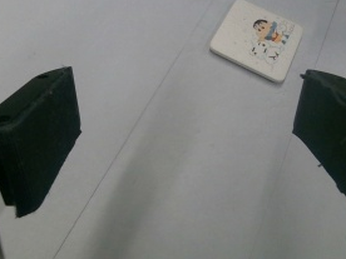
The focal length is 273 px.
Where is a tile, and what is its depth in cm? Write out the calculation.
Pixel: (257, 39)
Edge pixels: (221, 22), (292, 56)
Apparent span = sqrt((292 - 221)^2 + (56 - 22)^2) = 79 px
Actual span: about 5.8 cm
Depth = focal length * actual span / apparent span = 273 * 5.8 / 79 = 20.0 cm
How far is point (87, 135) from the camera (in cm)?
16.5
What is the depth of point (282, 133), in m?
0.177
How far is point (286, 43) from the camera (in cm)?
20.3
